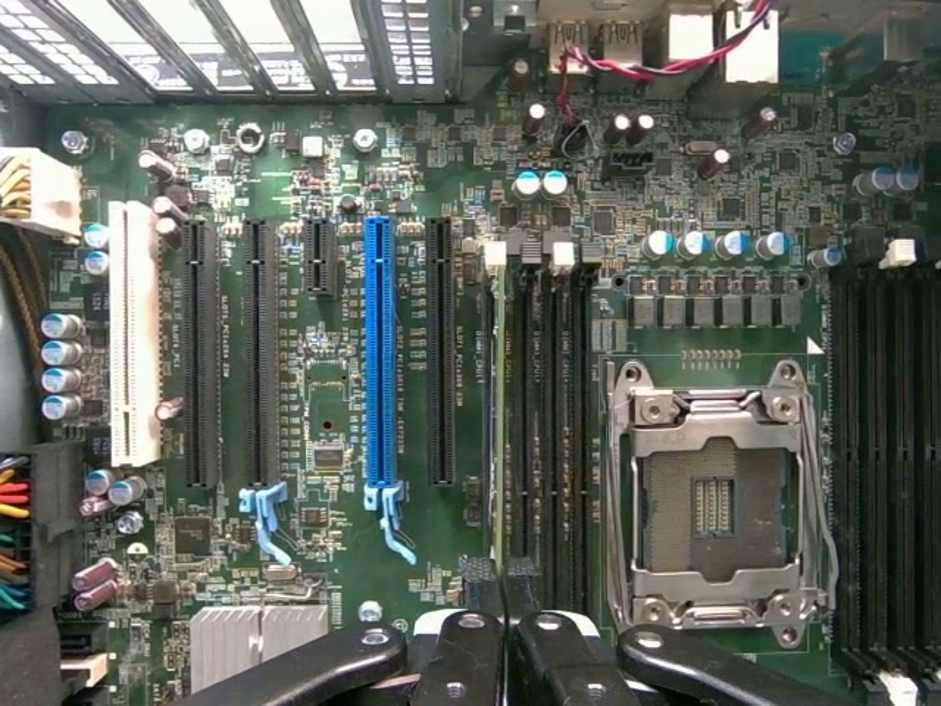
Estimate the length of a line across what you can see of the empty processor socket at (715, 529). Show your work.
Real size ~ 8.4 cm
Edges: (715, 389), (715, 627)
Size in the image = 627 - 389 = 238 px
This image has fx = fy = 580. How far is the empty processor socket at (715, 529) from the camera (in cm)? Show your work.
Depth = focal length * real size / size in the image = 580 * 8.4 / 238 = 20.5 cm
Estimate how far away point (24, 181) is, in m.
0.176
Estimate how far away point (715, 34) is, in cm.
18.0
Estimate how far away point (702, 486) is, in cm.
20.4
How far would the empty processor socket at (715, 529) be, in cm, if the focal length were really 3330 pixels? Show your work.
Depth = focal length * real size / size in the image = 3330 * 8.4 / 238 = 117.5 cm
